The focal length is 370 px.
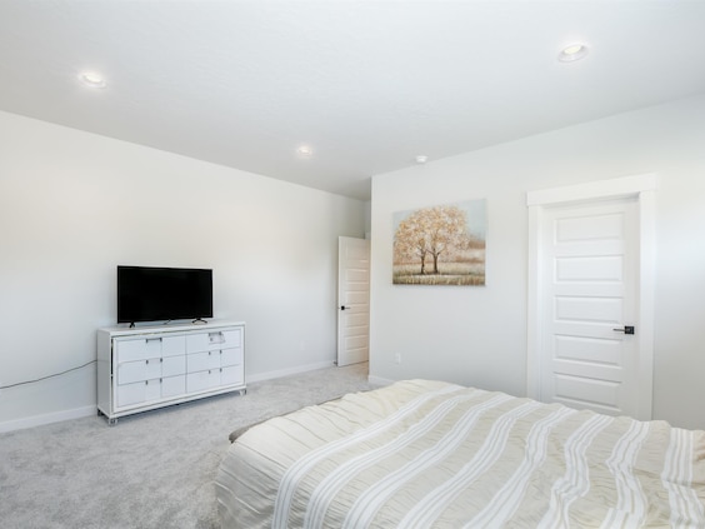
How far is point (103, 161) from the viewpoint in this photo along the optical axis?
3.61 m

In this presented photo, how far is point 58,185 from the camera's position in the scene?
11.1 feet

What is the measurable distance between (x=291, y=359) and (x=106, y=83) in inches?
146

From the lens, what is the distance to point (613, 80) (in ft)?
7.96

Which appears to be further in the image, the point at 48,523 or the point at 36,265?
the point at 36,265

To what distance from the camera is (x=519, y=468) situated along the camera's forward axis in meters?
1.36

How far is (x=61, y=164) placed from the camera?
3386 millimetres

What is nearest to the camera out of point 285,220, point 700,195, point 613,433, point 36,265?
point 613,433

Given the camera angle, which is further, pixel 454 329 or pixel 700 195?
pixel 454 329

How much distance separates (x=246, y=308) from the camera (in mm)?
4684

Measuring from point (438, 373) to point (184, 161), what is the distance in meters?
3.64

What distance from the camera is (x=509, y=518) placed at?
3.47ft

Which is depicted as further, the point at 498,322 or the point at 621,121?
the point at 498,322

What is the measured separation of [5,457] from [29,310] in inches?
46.0

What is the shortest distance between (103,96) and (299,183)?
2642mm

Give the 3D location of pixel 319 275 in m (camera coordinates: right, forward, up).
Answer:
(-0.49, 5.52, -0.17)

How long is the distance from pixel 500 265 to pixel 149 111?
3371 mm

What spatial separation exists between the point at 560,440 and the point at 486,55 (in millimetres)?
2092

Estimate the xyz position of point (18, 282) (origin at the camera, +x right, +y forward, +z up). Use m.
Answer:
(-2.81, 3.17, -0.15)

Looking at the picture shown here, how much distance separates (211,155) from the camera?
13.5 ft

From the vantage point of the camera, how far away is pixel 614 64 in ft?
7.36

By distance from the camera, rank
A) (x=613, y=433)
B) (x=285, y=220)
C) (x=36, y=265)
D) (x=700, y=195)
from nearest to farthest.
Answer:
1. (x=613, y=433)
2. (x=700, y=195)
3. (x=36, y=265)
4. (x=285, y=220)

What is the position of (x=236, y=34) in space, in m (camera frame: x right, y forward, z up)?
(-0.63, 2.04, 1.26)
